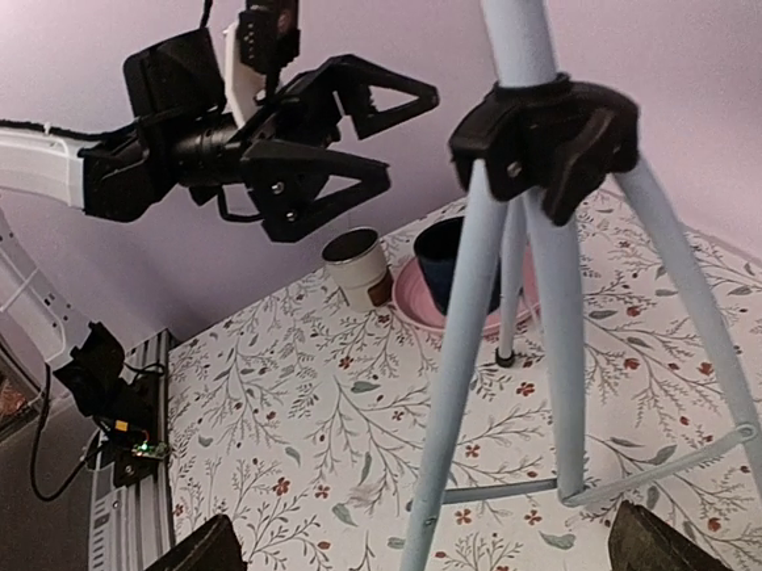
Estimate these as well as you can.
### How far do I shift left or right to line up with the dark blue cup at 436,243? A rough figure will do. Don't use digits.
Right seventeen millimetres

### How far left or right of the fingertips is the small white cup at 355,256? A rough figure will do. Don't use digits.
Left seventy-seven millimetres

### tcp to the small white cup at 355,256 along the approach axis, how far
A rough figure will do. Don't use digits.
Four hundred thirty millimetres

